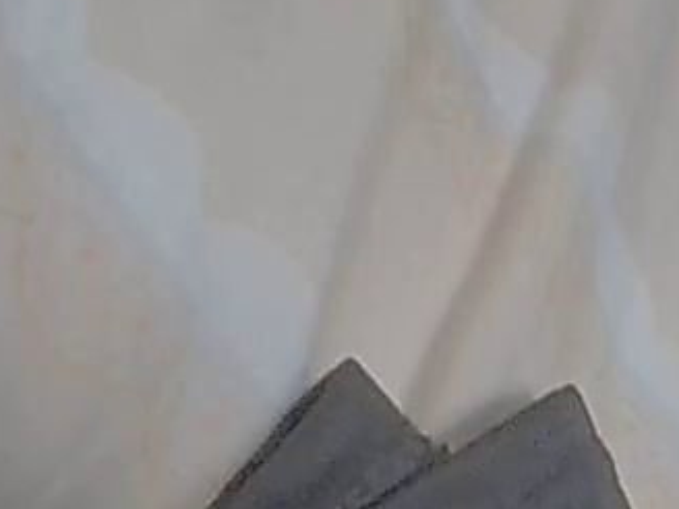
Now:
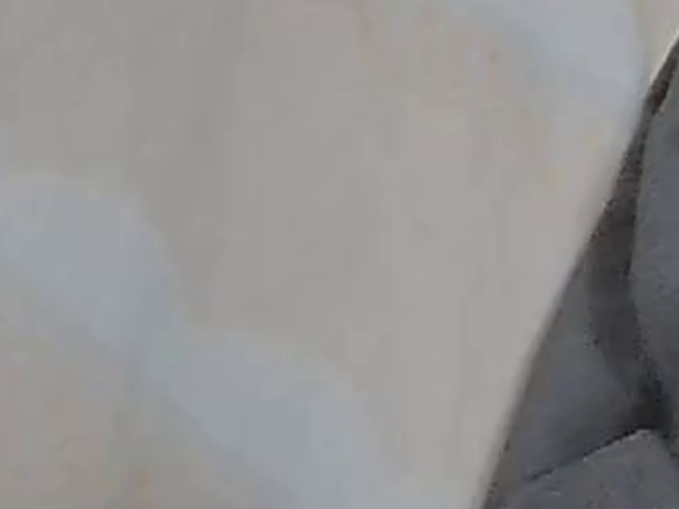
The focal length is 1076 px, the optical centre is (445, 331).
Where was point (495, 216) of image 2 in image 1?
[75, 504]
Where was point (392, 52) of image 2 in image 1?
[34, 293]
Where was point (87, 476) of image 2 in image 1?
out of view
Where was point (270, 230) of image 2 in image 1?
out of view
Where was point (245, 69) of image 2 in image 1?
out of view
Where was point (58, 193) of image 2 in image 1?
out of view
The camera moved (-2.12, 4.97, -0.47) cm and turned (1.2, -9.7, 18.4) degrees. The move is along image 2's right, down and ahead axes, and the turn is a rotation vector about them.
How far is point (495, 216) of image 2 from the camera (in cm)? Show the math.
In image 1: (75, 504)
Lens distortion: too large to triangulate
Depth ~ 14.0 cm
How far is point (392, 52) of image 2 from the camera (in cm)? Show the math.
In image 1: (34, 293)
Lens distortion: too large to triangulate
Depth ~ 14.6 cm
